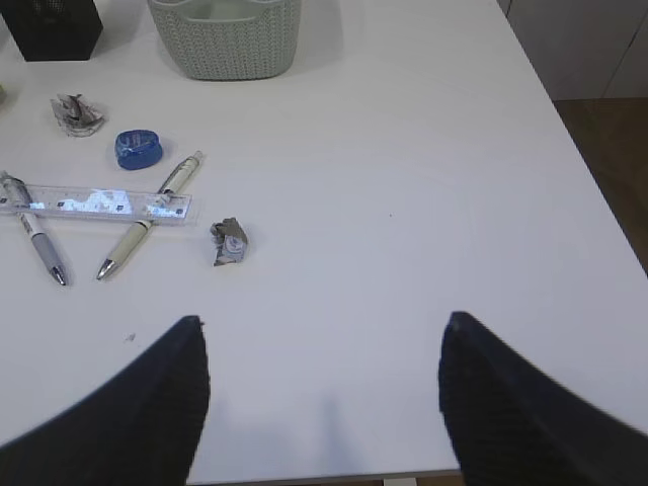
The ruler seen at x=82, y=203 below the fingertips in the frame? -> No.
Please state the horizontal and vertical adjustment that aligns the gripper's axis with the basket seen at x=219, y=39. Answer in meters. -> About 0.092m to the left and 0.034m up.
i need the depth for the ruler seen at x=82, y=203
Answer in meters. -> It's roughly 0.416m from the lens.
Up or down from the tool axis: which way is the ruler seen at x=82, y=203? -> In gripper coordinates, pointing straight at the ruler seen at x=82, y=203 requires the gripper to move down.
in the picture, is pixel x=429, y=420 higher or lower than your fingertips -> Pixel x=429, y=420 is lower in the picture.
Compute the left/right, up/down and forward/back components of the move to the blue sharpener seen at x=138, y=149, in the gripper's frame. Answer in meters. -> It's 0.158m to the left, 0.052m down and 0.342m forward.
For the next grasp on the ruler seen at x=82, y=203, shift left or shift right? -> Left, as far as I can tell.
